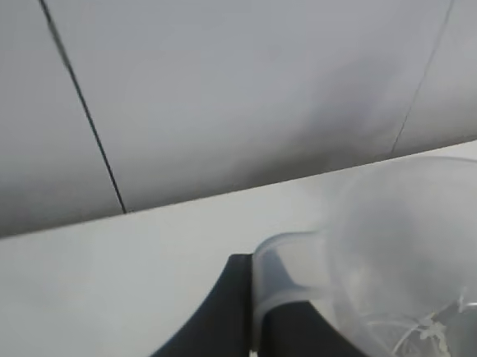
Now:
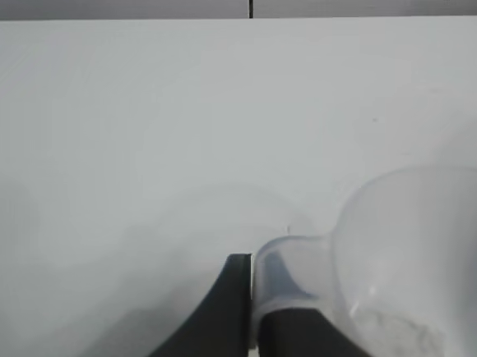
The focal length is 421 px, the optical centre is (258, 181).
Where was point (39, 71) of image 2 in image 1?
out of view
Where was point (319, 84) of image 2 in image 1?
[169, 296]
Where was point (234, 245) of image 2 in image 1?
out of view
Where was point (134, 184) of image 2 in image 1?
out of view
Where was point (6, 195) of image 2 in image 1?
out of view
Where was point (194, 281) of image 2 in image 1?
out of view
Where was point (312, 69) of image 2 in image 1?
[163, 277]
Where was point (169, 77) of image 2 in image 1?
[53, 314]
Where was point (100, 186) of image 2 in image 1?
out of view
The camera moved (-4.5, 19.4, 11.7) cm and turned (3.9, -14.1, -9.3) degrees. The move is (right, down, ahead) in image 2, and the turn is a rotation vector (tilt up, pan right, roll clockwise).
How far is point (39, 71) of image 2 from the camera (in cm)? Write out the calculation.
Same point in image 1: out of view, so can't triangulate
Estimated depth ≈ 29.0 cm
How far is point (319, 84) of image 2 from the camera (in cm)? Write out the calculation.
Same point in image 1: (169, 296)
Lens distortion: small
Without the rotation = (169, 296) rotated by (-3.9, 14.1, 9.3) degrees = (253, 316)
Disparity in y = 316 - 84 = 232 px
Pixels from centre = 316 - 181 = 135 px
Depth = (focal length × move down - pixels from centre × move ahead) / disparity = (421 × 19.4 - 135 × 11.7) / 232 = (8167.4 - 1579.5) / 232 = 6587.9 / 232 = 28.4 cm
